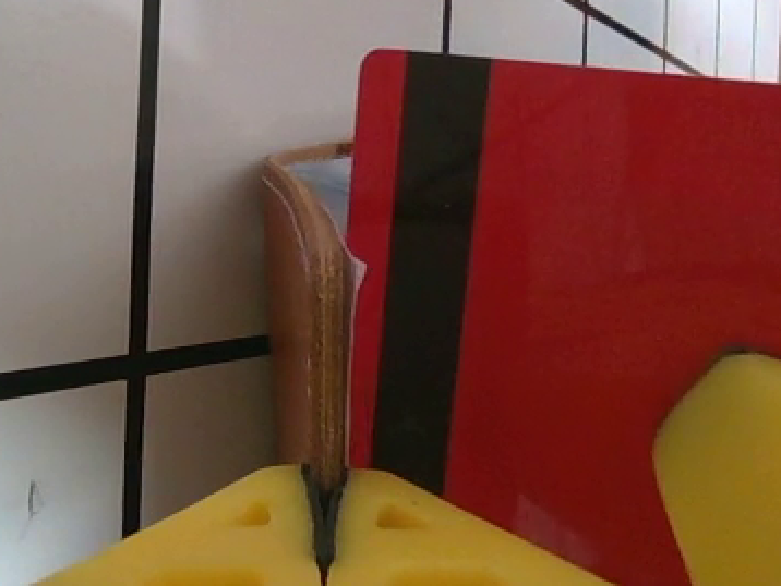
How far forward is the red credit card at (x=574, y=232), measured from the fingertips along where the gripper points (inches)? 0.5
Tell me the up/down offset of the red credit card at (x=574, y=232) relative to the end effector's line of sight in the wrist image. Measure in inches. up: 1.1
What side-to-side motion aligns the claw with the red credit card at (x=574, y=232) (inches)? right: 1.1
